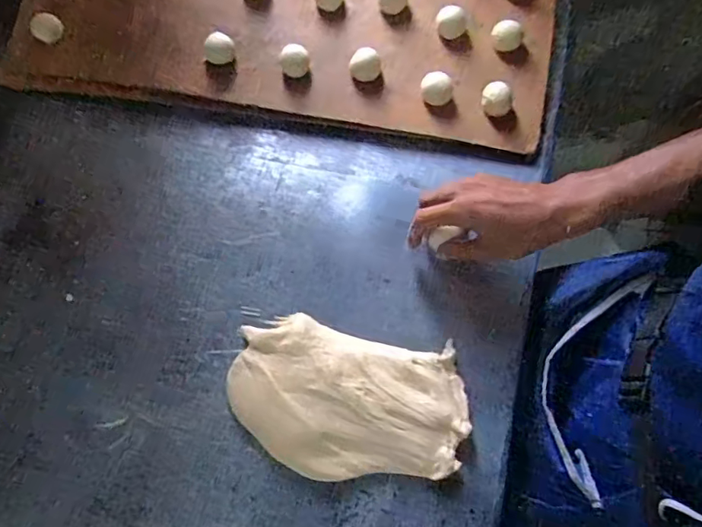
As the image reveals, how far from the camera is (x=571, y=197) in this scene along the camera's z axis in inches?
17.83

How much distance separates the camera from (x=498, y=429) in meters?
0.50

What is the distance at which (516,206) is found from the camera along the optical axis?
45.9 centimetres

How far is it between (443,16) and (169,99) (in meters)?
0.33

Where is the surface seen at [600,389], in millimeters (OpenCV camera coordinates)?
(209, 106, 445)

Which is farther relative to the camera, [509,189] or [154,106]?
[154,106]

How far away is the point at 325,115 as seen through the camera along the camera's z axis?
0.59 m

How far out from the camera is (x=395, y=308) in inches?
21.42

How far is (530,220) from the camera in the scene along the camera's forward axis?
1.503ft

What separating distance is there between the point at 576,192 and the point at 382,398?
0.25 meters

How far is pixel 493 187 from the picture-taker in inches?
18.74

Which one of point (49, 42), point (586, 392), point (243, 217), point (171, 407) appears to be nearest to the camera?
point (586, 392)

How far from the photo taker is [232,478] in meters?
0.49

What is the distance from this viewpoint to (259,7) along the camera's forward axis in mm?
630

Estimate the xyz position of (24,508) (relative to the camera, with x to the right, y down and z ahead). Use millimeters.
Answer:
(-304, 228, 482)

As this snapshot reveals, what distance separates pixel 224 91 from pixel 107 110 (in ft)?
0.46

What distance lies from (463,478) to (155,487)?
0.950 feet

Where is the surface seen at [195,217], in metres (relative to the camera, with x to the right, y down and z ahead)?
(-0.165, -0.048, 0.560)

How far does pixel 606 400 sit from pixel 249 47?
20.55 inches

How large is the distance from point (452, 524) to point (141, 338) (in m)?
0.35

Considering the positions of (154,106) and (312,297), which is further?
(154,106)

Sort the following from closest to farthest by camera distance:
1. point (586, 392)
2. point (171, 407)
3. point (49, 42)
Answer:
point (586, 392)
point (171, 407)
point (49, 42)

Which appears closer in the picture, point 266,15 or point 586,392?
point 586,392
